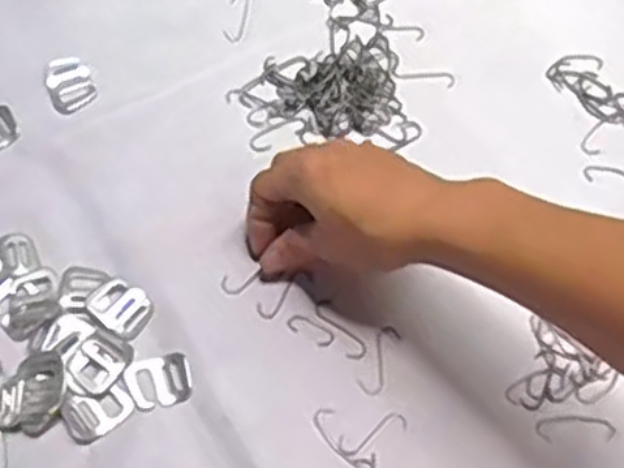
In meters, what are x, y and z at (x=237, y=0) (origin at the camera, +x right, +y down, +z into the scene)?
(-0.048, -0.152, 0.596)

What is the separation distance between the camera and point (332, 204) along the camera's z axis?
440 millimetres

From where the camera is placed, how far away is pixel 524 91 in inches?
23.03

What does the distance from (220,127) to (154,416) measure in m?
0.181

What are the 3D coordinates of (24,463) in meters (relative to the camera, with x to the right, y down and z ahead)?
(-0.143, 0.114, 0.454)

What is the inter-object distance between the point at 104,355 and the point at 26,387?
0.042 metres

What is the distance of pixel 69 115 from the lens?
1.806ft

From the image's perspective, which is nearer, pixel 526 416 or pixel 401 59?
pixel 526 416

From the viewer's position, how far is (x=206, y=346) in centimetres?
48.9

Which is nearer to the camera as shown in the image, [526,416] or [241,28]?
[526,416]

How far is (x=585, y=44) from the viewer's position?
23.40 inches

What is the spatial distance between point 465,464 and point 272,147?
21.2cm

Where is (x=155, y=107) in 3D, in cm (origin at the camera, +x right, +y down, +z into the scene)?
(-9.5, -7.7, 55.8)

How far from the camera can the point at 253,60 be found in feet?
1.891

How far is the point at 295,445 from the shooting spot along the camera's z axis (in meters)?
0.472

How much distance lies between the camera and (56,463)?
45.6 cm

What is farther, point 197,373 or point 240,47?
point 240,47

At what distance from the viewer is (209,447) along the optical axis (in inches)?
18.47

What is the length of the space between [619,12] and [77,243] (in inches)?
14.93

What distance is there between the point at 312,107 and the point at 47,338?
0.208 m

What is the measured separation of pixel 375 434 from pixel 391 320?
6.3 centimetres
